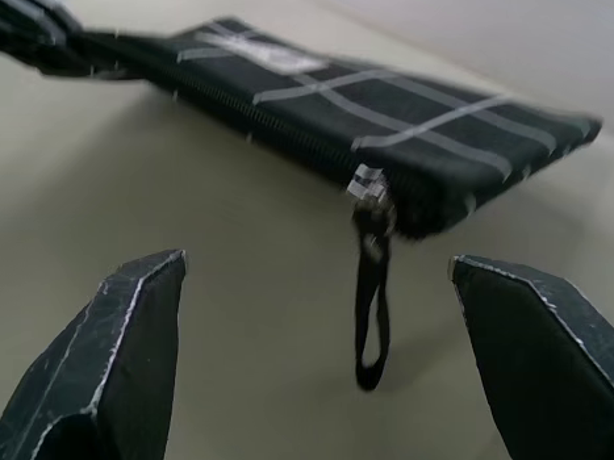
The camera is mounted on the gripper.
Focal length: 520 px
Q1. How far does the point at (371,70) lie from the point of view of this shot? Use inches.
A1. about 7.3 in

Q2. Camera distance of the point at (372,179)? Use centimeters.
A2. about 11.9 cm

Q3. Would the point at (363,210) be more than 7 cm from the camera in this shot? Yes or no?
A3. yes

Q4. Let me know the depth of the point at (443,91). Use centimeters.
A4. about 18.2 cm

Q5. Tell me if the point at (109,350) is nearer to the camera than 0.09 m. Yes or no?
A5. yes

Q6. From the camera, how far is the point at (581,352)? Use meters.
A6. about 0.067 m

